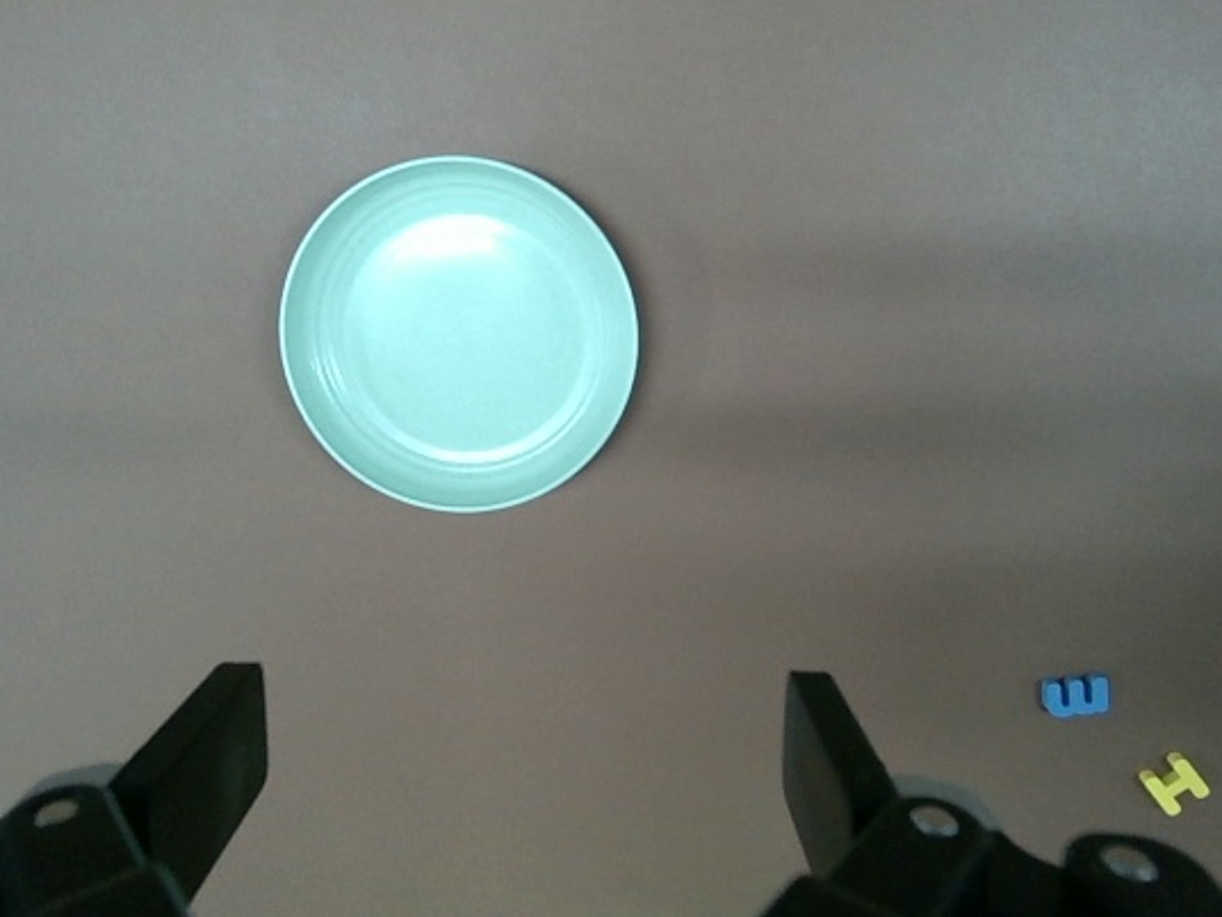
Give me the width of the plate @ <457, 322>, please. approximately 19.9 cm
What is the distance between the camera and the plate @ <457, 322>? approximately 50.9 cm
